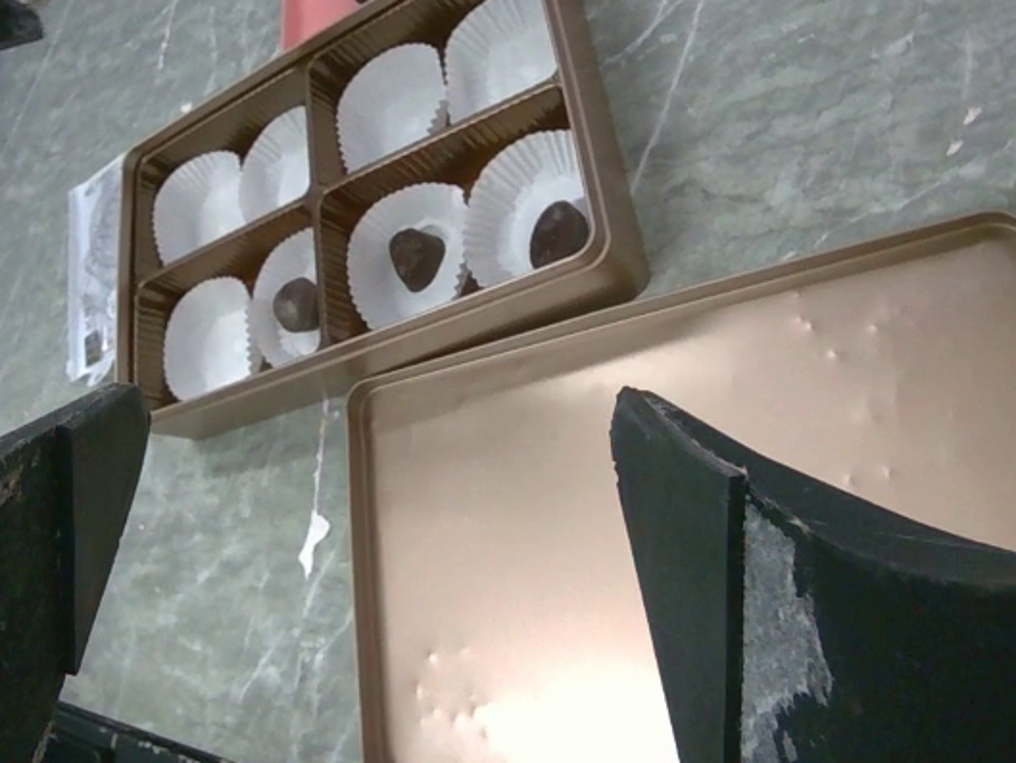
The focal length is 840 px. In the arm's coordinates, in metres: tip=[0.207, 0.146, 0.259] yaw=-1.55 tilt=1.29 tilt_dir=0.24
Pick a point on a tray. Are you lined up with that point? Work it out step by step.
Tray: at (894, 348)
Going straight down, the gripper lands at: (757, 516)
Offset right in the image ≈ 0.060 m
Offset up in the image ≈ 0.061 m
Image right, in the arm's axes = (cos(yaw), sin(yaw)) = (cos(-1.55), sin(-1.55)) = (0.021, -1.000)
Image up, in the arm's axes = (-sin(yaw), cos(yaw)) = (1.000, 0.021)
Move = offset right * image right + offset up * image up = 0.060 * (0.021, -1.000) + 0.061 * (1.000, 0.021) = (0.062, -0.059) m
Goal = tip + move = (0.207, 0.146) + (0.062, -0.059) = (0.269, 0.087) m
Distance to move = sqrt(0.062^2 + (-0.059)^2) = 0.086 m
Lined up (within 0.02 m)? 0.086 >= 0.02, so no
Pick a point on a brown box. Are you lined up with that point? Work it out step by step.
Brown box: at (425, 6)
Going straight down, the gripper lands at: (757, 516)
Offset right in the image ≈ -0.133 m
Offset up in the image ≈ 0.287 m
Image right, in the arm's axes = (cos(yaw), sin(yaw)) = (cos(-1.55), sin(-1.55)) = (0.021, -1.000)
Image up, in the arm's axes = (-sin(yaw), cos(yaw)) = (1.000, 0.021)
Move = offset right * image right + offset up * image up = -0.133 * (0.021, -1.000) + 0.287 * (1.000, 0.021) = (0.284, 0.139) m
Goal = tip + move = (0.207, 0.146) + (0.284, 0.139) = (0.491, 0.285) m
Distance to move = sqrt(0.284^2 + 0.139^2) = 0.316 m
Lined up (within 0.02 m)? 0.316 >= 0.02, so no
